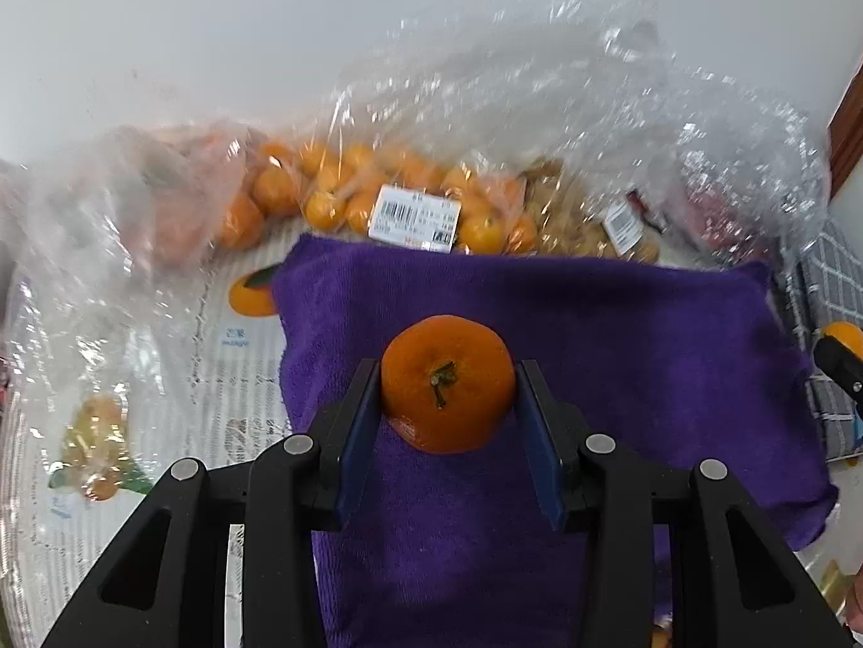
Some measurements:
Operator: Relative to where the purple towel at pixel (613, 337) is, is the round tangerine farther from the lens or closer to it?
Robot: closer
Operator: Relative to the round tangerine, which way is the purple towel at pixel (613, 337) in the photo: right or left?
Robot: right
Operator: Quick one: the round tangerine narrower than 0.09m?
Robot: yep
